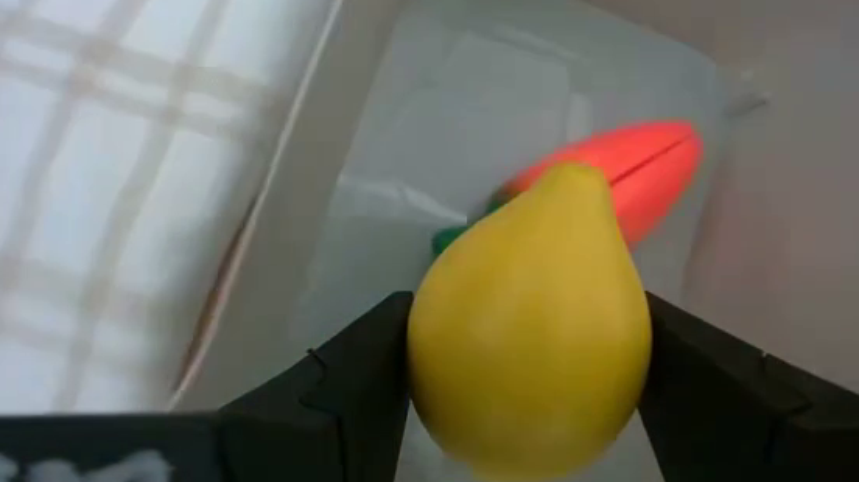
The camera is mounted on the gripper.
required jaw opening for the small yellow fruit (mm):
40
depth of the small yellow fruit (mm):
72
